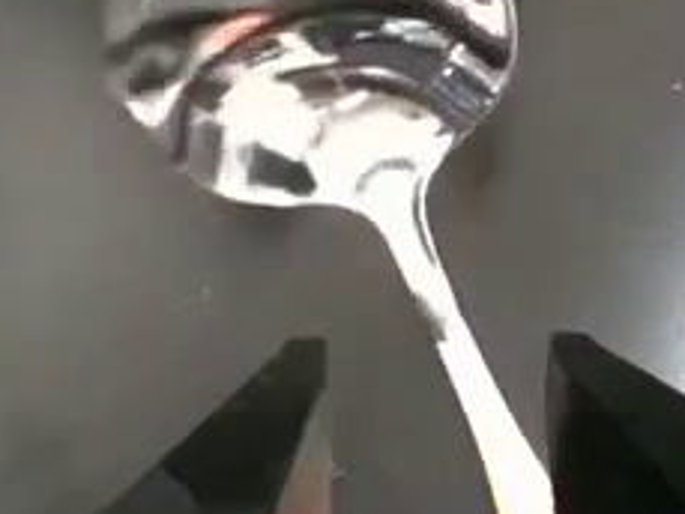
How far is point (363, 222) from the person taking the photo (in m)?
0.110

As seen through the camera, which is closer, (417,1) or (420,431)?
(417,1)

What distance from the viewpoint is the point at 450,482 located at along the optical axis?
0.150 metres

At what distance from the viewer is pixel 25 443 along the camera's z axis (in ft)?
0.416

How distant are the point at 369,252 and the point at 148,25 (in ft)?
0.128

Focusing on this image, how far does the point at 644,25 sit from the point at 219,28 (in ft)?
0.135

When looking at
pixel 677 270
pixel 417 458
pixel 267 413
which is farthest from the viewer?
pixel 417 458

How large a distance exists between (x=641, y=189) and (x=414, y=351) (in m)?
0.036

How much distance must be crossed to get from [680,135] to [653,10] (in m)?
0.018

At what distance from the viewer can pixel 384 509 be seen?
6.03 inches

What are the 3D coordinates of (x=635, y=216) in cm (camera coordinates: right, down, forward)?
(3.4, -0.5, 11.3)

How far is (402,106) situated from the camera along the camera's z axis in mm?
97

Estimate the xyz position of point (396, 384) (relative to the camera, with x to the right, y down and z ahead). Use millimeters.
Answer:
(7, 17, 131)

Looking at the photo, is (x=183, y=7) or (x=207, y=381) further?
(x=207, y=381)

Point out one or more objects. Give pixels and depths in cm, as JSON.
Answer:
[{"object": "shiny silver spoon", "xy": [333, 73], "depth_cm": 9.3}]

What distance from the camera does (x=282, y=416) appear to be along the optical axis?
8.2 cm

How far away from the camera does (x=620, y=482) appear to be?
83mm

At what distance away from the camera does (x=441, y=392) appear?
13.4cm
